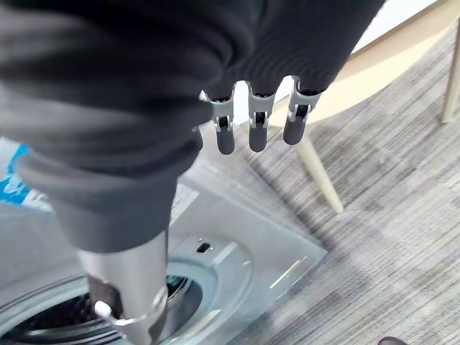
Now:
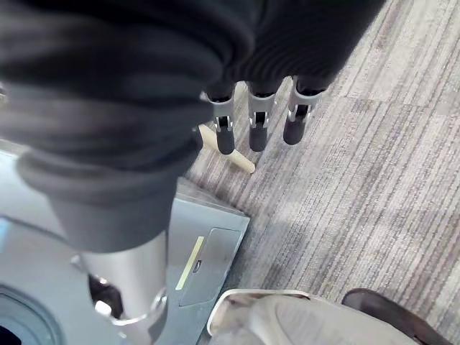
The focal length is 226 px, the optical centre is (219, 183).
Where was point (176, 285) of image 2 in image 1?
[271, 285]
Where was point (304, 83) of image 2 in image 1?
on the gripper
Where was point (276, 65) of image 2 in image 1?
on the gripper
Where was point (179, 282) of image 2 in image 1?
[273, 283]
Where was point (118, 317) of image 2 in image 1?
on the gripper
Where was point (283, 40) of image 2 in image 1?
on the gripper
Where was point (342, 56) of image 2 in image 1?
on the gripper
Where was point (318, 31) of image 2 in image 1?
on the gripper
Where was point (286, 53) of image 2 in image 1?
on the gripper
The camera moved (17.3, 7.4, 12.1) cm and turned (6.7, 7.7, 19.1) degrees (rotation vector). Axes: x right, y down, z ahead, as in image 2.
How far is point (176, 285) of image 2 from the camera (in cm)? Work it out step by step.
Same point in image 1: (271, 285)
Lens distortion: small
With the camera's turn undone = (271, 285) rotated by (-6.7, -7.7, -19.1) degrees = (278, 296)
Shift in x = 278 - 176 = 102 px
Pixels from centre = 278 - 219 = 59 px
Depth = (focal length * move right - pixels from centre * move ahead) / shift = (226 * 17.3 - 59 * 12.1) / 102 = (3909.8 - 713.9) / 102 = 3195.9 / 102 = 31.3 cm
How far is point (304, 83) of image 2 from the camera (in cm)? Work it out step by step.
Same point in image 1: it moves with the camera, so can't triangulate
Estimated depth: about 11.0 cm
